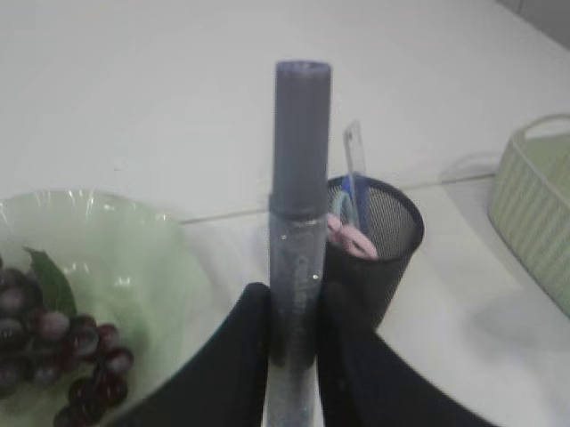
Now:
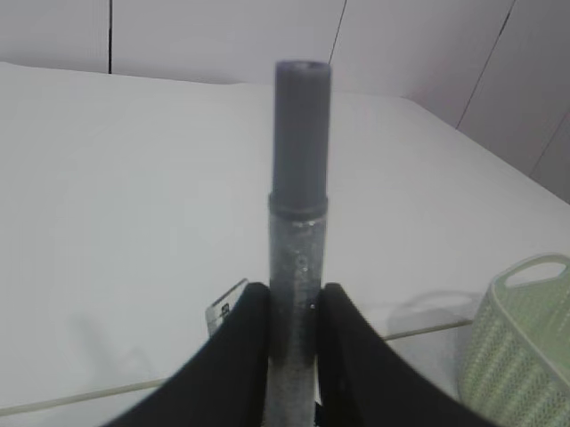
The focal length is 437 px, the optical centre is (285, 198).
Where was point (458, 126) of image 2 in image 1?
[515, 13]
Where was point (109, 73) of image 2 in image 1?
out of view
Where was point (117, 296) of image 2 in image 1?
[252, 163]
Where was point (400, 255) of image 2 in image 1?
[450, 130]
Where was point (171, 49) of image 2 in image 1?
out of view
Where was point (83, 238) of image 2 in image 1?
[219, 128]
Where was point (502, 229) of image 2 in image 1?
[542, 105]
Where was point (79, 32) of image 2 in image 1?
out of view
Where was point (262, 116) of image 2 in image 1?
[329, 23]
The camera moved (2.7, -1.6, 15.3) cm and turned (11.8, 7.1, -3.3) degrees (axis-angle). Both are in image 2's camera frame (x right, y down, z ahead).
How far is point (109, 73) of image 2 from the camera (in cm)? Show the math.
In image 1: out of view, so can't triangulate
Depth by eye ≈ 71.8 cm
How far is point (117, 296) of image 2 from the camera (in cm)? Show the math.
In image 1: (252, 163)
Lens distortion: small
Corrected for the turn = (252, 163) rotated by (-11.8, -7.1, 3.3) degrees = (196, 250)
Parallax in x = 196 − 117 = 79 px
Pixels from centre = 196 − 285 = -89 px
Depth = (focal length × move right − pixels from centre × move ahead) ÷ parallax = (437 × 2.7 − (-89) × 15.3) ÷ 79 = (1179.9 − (-1361.7)) ÷ 79 = 2541.6 ÷ 79 = 32.2 cm
